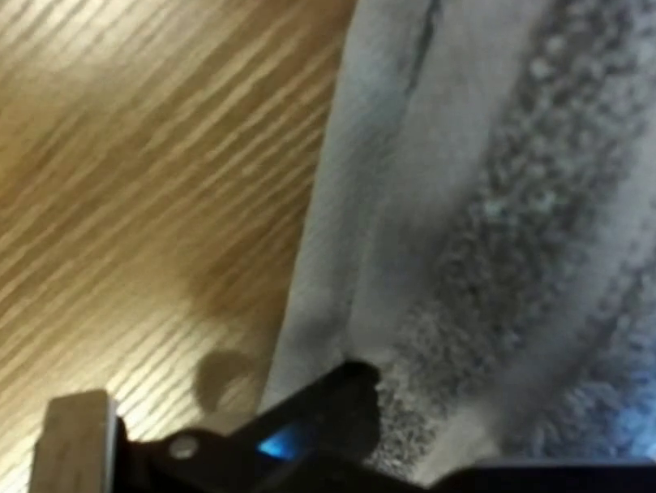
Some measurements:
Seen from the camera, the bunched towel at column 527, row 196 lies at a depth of 4.5 inches.
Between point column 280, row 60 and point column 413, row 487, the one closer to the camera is point column 413, row 487.
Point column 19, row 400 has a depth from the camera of 6.3 inches.
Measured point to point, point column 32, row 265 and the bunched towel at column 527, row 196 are 4.3 inches apart.
